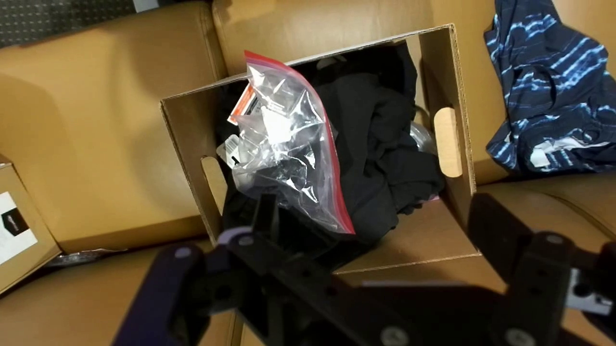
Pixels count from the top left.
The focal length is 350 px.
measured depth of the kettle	Not in the image
